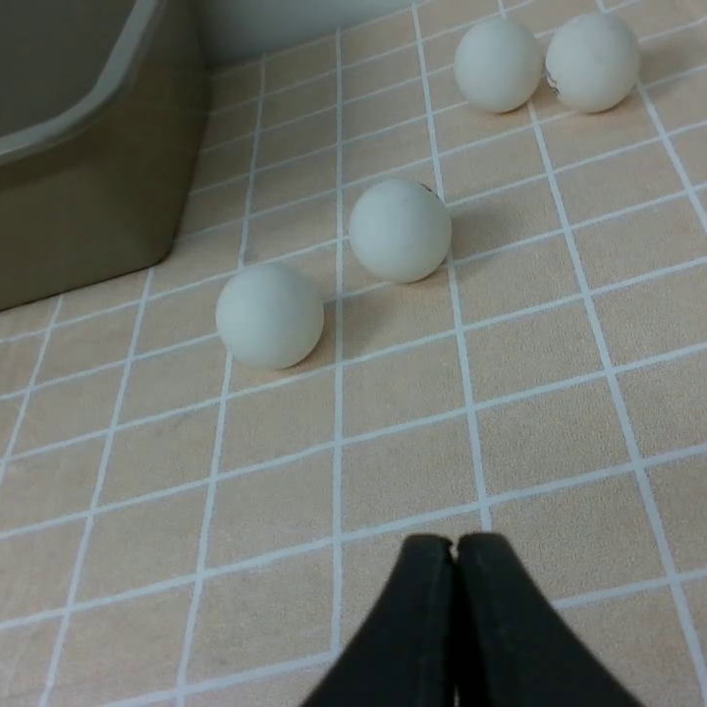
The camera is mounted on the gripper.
1. What would you say the width of the ball @ (x=269, y=307) is?
39 millimeters
2. Depth estimate for the ball @ (x=269, y=307), please.
318 millimeters
